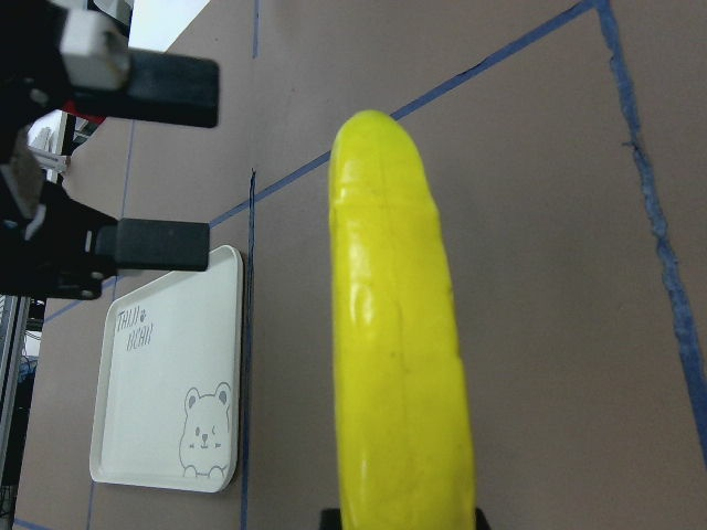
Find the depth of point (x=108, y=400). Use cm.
77.3

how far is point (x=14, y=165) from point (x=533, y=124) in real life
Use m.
0.304

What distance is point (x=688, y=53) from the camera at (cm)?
29.0

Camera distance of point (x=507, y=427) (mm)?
321

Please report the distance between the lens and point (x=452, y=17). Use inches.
16.8

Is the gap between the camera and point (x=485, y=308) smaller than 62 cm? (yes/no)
yes

